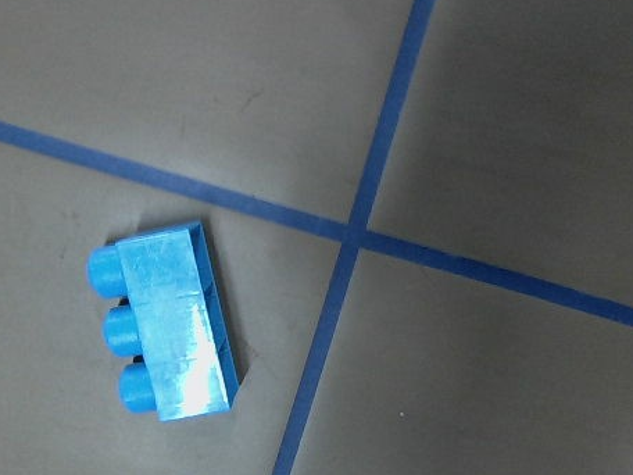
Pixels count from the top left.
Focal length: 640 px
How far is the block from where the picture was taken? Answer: 31.7 cm
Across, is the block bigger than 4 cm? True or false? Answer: true
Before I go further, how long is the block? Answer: 9.5 cm
